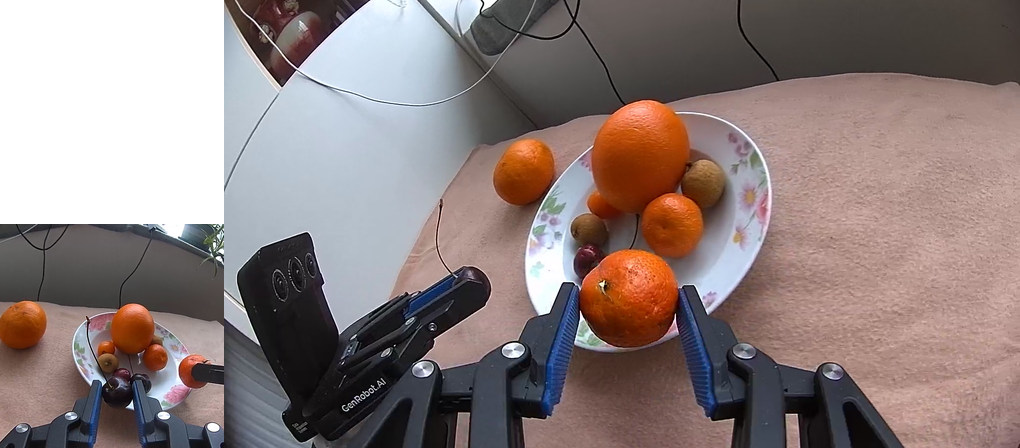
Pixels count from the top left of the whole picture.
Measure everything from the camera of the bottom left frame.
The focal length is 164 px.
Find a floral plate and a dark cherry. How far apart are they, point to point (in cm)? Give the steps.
Floral plate: at (173, 395), depth ~ 18.7 cm
Dark cherry: at (117, 392), depth ~ 11.4 cm
Offset in the image plane ~ 7.6 cm
Depth offset = 18.7 - 11.4 = 7.3 cm
Straight-line distance = sqrt(offset in the image plane**2 + depth offset**2) = sqrt(7.6**2 + 7.3**2) = 10.5 cm
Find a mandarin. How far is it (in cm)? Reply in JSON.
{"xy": [186, 372], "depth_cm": 16.5}
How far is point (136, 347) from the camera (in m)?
0.220
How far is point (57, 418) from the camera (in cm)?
7.5
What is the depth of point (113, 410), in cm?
17.9
